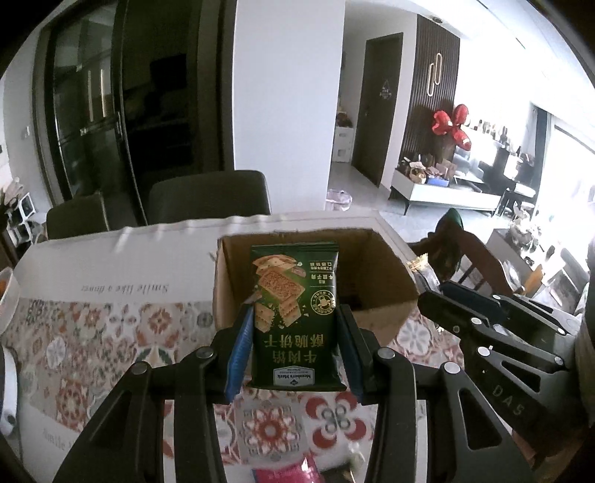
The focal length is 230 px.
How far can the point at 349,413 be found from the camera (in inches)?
10.14

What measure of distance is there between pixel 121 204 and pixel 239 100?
112.0 cm

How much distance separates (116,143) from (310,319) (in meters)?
1.66

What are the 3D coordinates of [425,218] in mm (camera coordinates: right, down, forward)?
(1445, -377, 2216)

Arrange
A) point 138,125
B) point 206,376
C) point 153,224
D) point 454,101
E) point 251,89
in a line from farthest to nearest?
1. point 454,101
2. point 138,125
3. point 251,89
4. point 153,224
5. point 206,376

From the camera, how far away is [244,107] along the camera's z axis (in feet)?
3.40

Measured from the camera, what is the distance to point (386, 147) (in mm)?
2407

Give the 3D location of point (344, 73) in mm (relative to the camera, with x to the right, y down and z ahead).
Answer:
(841, -3017, 2903)

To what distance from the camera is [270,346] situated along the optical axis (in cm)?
10.3

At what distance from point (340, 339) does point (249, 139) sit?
1.29 meters

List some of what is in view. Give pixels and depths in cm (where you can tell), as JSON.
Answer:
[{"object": "open box", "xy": [391, 271], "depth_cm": 30.0}, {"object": "patterned table", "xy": [111, 327], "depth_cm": 31.9}, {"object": "pink wrapper", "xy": [286, 474]}, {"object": "green cracker pack", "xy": [295, 316], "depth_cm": 10.8}]

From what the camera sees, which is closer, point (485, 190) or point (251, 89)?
point (251, 89)

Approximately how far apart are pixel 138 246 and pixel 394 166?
258.1 cm

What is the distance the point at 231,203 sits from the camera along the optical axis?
63.5 cm

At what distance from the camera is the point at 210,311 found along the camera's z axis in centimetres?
38.3

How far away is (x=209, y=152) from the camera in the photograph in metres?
1.29

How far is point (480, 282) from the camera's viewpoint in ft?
1.57

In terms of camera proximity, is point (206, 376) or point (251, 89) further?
point (251, 89)
